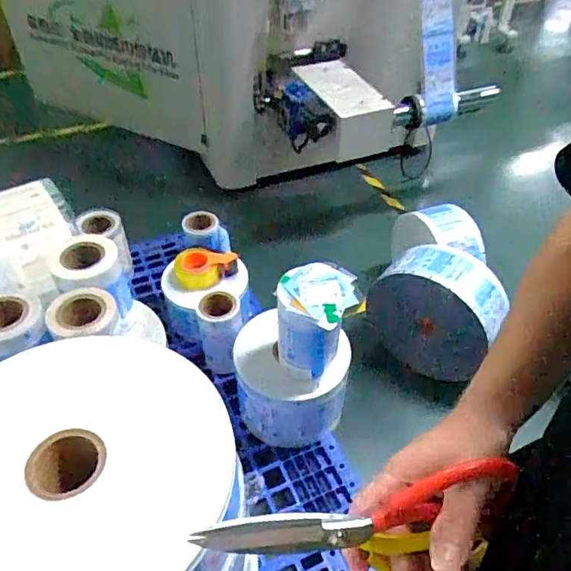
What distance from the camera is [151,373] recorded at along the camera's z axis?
2.423 ft

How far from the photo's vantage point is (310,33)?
192.1 centimetres

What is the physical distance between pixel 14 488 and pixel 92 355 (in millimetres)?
185

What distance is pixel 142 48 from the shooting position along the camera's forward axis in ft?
5.571

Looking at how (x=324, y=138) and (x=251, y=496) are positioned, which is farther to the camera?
(x=324, y=138)

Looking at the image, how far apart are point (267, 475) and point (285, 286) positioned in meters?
0.489

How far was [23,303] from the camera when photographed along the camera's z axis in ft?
3.396

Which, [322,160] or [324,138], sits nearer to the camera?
[324,138]

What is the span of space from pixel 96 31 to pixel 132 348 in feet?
4.417

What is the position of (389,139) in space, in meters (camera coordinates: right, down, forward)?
(0.405, -0.566, 2.062)

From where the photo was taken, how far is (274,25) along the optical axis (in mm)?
1780

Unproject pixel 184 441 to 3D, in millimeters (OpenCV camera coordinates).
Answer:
(-142, 221, 736)

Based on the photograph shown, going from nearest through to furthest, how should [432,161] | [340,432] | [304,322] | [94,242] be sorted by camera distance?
[304,322] → [94,242] → [340,432] → [432,161]

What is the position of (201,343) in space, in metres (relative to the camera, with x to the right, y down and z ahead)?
(-0.219, 0.152, 1.379)

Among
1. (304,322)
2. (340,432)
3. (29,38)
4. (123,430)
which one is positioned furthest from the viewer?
(29,38)

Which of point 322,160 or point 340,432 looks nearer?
point 340,432

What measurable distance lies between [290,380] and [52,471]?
691 millimetres

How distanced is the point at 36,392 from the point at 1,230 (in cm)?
66.4

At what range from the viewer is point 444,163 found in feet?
7.839

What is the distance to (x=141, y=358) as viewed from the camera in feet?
2.421

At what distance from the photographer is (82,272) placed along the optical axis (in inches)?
44.32

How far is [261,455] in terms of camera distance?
49.56 inches

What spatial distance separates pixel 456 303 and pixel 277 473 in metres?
0.625
